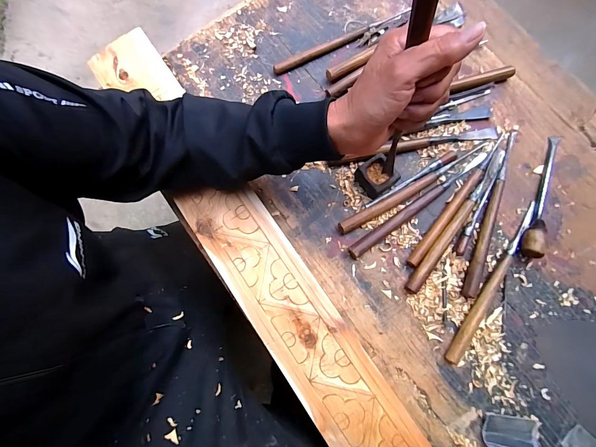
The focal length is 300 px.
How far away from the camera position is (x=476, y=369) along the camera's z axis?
385mm

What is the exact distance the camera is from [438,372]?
385mm

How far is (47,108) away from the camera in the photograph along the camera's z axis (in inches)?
9.40

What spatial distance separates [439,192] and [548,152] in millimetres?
176

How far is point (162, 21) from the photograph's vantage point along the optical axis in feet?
3.543

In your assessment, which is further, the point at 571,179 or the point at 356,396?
the point at 571,179

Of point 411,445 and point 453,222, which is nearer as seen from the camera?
point 411,445

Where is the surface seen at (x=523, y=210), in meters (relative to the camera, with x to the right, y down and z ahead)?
(0.317, -0.018, 0.426)

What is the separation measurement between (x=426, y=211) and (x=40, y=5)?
5.033 feet

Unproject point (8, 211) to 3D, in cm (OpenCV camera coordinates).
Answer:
(-20.0, -0.8, 20.8)

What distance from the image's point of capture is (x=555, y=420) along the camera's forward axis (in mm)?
371

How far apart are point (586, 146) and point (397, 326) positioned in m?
0.383

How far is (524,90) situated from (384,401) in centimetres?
49.3

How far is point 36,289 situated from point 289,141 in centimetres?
24.2

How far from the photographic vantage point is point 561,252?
0.414 metres

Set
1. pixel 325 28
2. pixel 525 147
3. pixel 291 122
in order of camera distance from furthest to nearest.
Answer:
pixel 325 28 > pixel 525 147 > pixel 291 122

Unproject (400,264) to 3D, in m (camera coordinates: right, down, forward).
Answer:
(0.141, 0.056, 0.417)

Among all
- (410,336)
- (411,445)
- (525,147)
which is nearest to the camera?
(411,445)

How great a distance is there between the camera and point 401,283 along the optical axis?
0.411m

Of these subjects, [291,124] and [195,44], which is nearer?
[291,124]

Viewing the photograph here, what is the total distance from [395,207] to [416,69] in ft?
0.728

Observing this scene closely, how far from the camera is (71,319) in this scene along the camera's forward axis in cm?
24.1

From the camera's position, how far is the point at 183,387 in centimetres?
42.8
